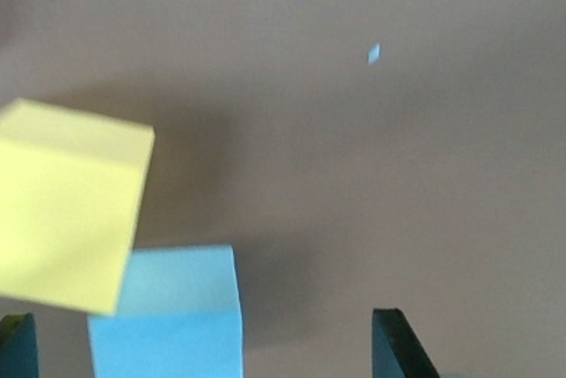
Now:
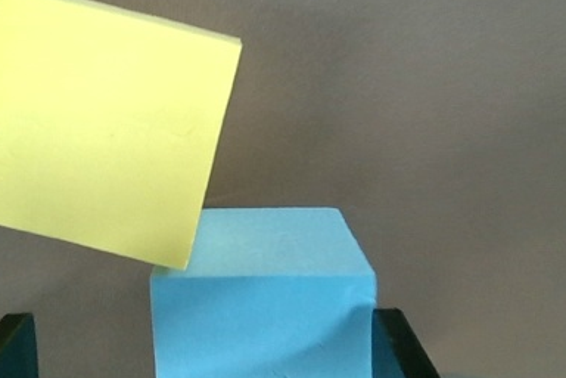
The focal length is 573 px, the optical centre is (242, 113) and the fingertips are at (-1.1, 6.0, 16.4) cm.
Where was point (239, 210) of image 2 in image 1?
[157, 251]
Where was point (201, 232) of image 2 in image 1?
[128, 275]
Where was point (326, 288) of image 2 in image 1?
[207, 317]
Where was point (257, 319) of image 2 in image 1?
[163, 341]
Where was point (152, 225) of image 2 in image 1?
[88, 285]
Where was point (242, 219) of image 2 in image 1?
[159, 261]
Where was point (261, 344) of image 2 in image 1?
[168, 359]
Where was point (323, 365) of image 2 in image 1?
[211, 371]
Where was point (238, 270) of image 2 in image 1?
[150, 311]
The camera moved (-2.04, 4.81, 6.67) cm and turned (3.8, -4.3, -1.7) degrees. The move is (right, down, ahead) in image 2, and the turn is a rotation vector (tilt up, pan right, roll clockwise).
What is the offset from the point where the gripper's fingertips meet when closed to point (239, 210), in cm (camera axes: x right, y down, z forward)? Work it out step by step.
Same point in image 1: (157, 251)
Lens distortion: small
Corrected for the turn = (157, 251) rotated by (-3.8, 4.3, 1.7) degrees = (195, 289)
Parallax in y = 289 − 210 = 79 px
Pixels from centre = 289 − 113 = 176 px
Depth = (focal length × move down − pixels from centre × move ahead) ÷ parallax = (573 × 4.81 − 176 × 6.67) ÷ 79 = (2756.13 − 1173.92) ÷ 79 = 1582.21 ÷ 79 = 20.0 cm
Right of the camera = (x − centre x) × depth ÷ focal length = (239 − 242) × 20.0 ÷ 573 = -0.1 cm
Down from the camera = (y − centre y) × depth ÷ focal length = (210 − 113) × 20.0 ÷ 573 = 3.4 cm
From the fingertips = (right, down, depth) − fingertips = (-0.1, 3.4, 20.0) − (-1.1, 6.0, 16.4) = (1.0, -2.6, 3.6) cm
Between the fingers? no
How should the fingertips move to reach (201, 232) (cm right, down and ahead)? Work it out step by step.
Same point in image 1: (128, 275)
Lens distortion: small
Corrected for the turn = (128, 275) rotated by (-3.8, 4.3, 1.7) degrees = (165, 312)
Parallax in y = 312 − 232 = 80 px
Pixels from centre = 312 − 113 = 199 px
Depth = (focal length × move down − pixels from centre × move ahead) ÷ parallax = (573 × 4.81 − 199 × 6.67) ÷ 80 = (2756.13 − 1327.33) ÷ 80 = 1428.8 ÷ 80 = 17.9 cm
Right of the camera = (x − centre x) × depth ÷ focal length = (201 − 242) × 17.9 ÷ 573 = -1.3 cm
Down from the camera = (y − centre y) × depth ÷ focal length = (232 − 113) × 17.9 ÷ 573 = 3.7 cm
From the fingertips = (right, down, depth) − fingertips = (-1.3, 3.7, 17.9) − (-1.1, 6.0, 16.4) = (-0.2, -2.3, 1.5) cm
Between the fingers? no
